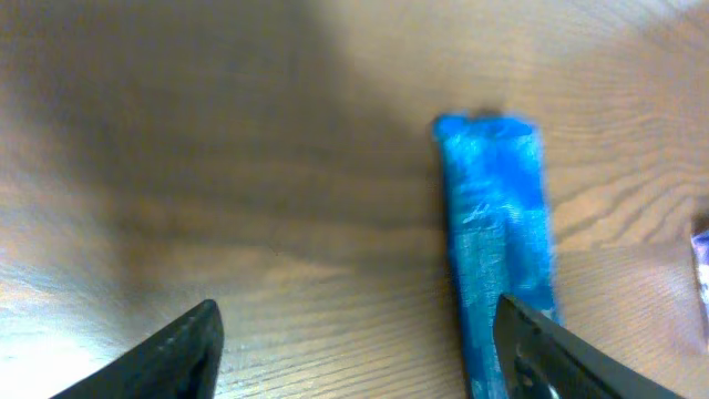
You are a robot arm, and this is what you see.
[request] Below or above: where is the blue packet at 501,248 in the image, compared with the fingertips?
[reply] above
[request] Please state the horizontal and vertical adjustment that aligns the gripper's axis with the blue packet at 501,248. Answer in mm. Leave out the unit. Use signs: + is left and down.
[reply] [-78, 31]
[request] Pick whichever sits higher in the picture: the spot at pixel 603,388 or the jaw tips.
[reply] the jaw tips
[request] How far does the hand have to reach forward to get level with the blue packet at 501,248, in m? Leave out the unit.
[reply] 0.088
